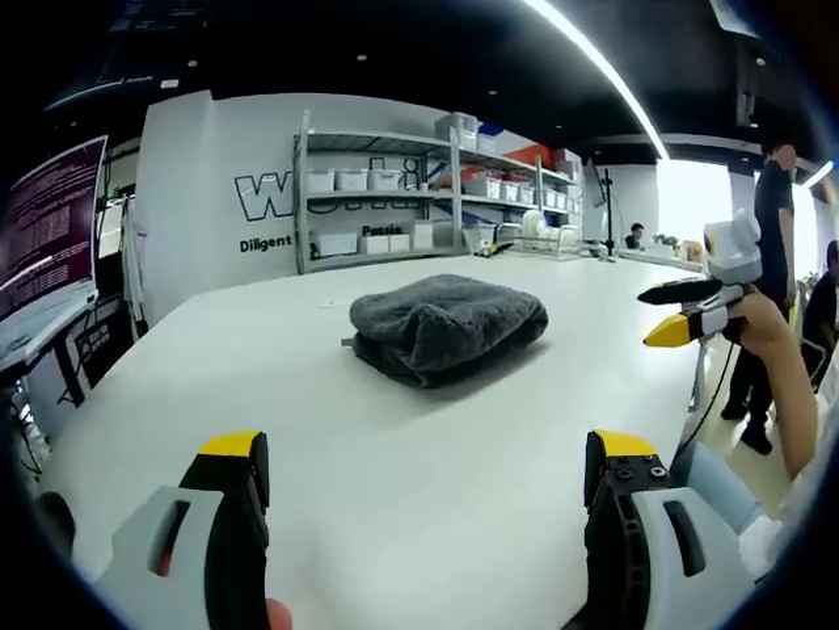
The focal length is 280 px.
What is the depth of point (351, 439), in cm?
18.7
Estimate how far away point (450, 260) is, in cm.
123.4
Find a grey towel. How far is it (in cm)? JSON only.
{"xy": [438, 328], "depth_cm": 22.3}
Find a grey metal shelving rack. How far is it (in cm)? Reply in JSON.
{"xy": [429, 147], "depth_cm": 262.9}
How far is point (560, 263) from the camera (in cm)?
114.4
